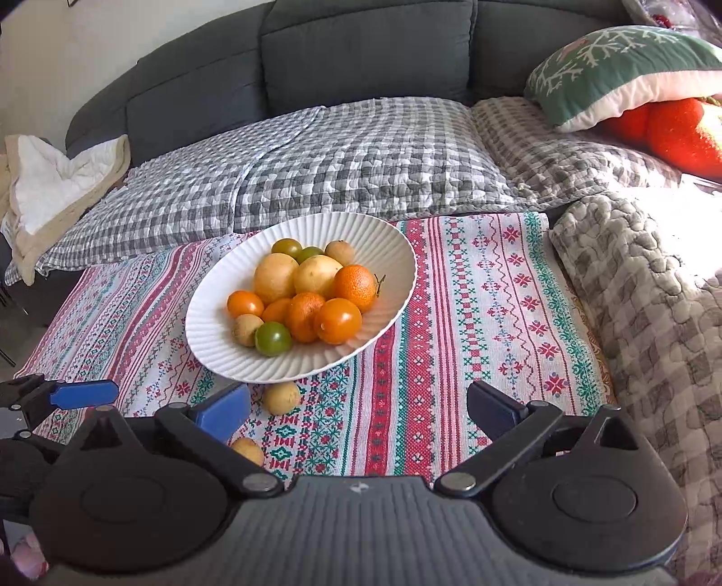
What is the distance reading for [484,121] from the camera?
58.2 cm

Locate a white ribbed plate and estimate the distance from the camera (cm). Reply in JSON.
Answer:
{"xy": [397, 253], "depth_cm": 29.0}

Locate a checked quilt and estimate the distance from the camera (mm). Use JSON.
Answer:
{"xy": [361, 149], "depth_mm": 429}

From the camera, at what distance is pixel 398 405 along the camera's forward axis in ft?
0.739

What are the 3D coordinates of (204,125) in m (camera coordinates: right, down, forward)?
(-0.467, -0.548, 0.837)

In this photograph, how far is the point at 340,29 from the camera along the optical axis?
0.631 meters

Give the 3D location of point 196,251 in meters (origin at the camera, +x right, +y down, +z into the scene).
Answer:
(-0.222, -0.075, 0.419)

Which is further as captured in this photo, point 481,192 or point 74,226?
point 74,226

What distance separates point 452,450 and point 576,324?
5.74 inches

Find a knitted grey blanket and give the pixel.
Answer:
(654, 293)

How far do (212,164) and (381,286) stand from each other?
0.464m

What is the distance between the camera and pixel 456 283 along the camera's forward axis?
29.0 cm

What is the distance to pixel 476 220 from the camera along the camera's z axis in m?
0.312

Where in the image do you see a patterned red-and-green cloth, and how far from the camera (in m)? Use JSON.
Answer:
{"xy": [497, 293], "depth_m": 0.274}

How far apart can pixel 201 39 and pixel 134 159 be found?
484mm

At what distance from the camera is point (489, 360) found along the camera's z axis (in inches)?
8.87

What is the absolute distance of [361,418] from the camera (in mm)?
225

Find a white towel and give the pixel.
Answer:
(54, 180)

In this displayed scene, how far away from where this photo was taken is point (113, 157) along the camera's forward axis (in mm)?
876

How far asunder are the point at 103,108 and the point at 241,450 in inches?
58.05

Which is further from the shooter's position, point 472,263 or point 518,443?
point 472,263

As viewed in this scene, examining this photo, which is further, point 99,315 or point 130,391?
point 99,315
